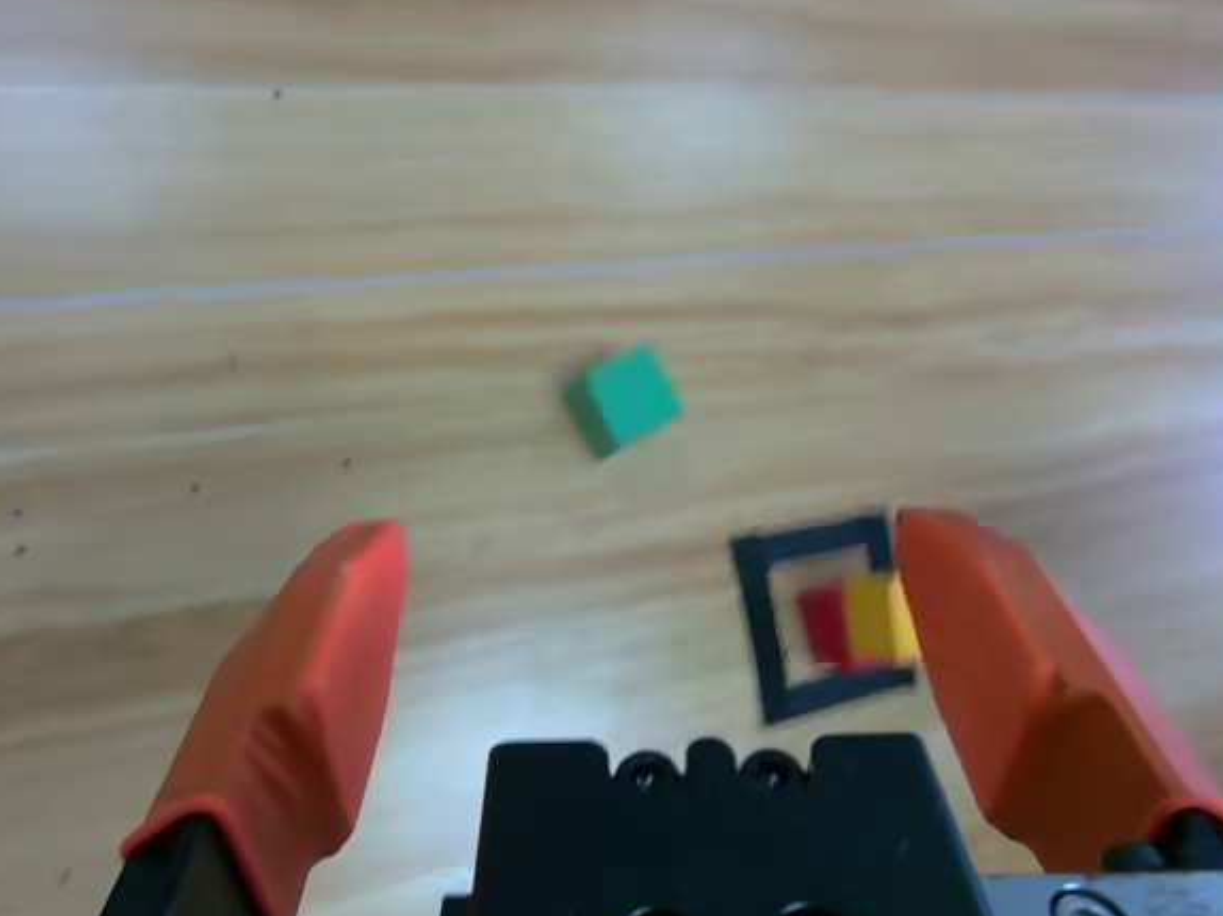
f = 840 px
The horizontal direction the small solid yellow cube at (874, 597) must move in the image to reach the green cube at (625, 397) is left.
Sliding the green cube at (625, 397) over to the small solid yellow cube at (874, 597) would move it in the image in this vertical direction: down.
